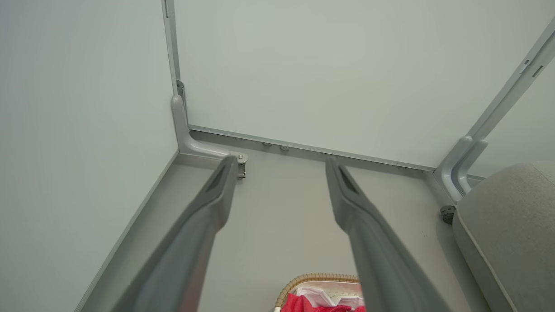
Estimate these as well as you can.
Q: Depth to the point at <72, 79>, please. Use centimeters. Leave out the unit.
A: 26.5
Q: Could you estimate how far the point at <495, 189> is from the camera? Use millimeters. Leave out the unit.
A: 528
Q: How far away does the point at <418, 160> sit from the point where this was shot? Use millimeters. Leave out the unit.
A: 805
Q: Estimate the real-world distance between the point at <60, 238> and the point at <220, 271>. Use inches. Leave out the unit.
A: 12.4
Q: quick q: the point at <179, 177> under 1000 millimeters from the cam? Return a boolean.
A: true
